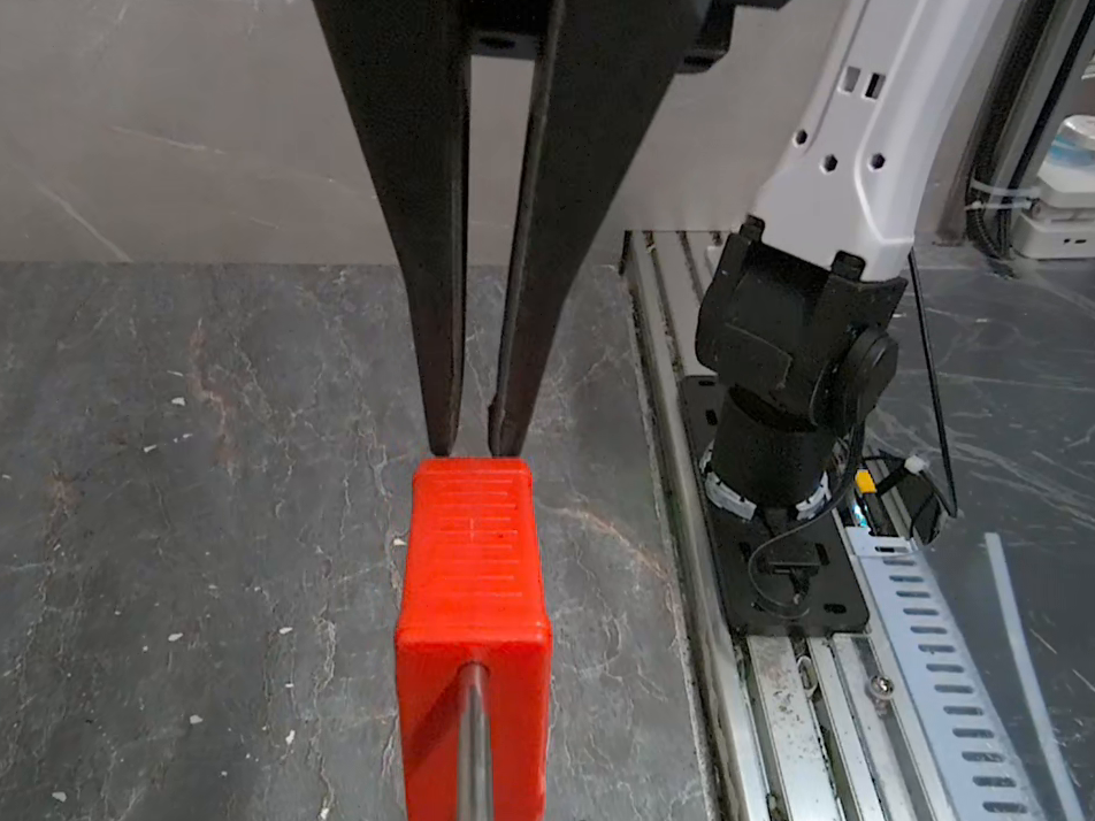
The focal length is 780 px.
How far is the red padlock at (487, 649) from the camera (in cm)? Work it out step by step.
Physical size ≈ 2.0 cm
Edge pixels: (395, 649), (552, 649)
Apparent size = 552 - 395 = 157 px
Distance = focal length · physical size / apparent size = 780 · 2.0 / 157 = 9.9 cm
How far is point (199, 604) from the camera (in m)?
0.415
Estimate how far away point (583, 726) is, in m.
0.362
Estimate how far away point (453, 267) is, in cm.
12.5
